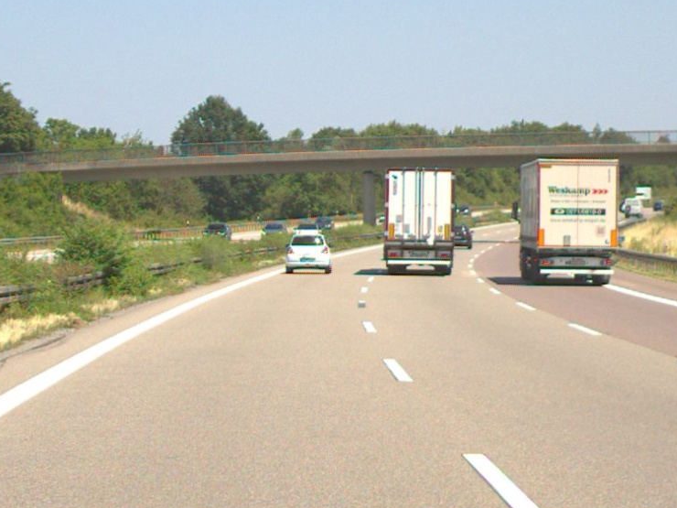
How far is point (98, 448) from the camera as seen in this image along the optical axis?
22.9 m

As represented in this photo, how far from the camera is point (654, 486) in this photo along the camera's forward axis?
65.3 ft

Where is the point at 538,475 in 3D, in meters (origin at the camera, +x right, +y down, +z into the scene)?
(1.30, 1.43, 20.47)

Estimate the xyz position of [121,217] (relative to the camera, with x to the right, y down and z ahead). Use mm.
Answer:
(-5363, -898, 77423)

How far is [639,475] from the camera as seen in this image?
20.9 metres

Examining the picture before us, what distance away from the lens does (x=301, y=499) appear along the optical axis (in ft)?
60.5

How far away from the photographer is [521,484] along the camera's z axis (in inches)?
783

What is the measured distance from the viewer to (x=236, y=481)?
19.8 m

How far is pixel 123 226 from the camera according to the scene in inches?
3030

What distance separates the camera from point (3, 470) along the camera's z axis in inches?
813

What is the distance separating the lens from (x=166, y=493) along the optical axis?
744 inches

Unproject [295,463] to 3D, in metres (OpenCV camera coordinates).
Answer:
(-0.29, 1.41, 21.26)
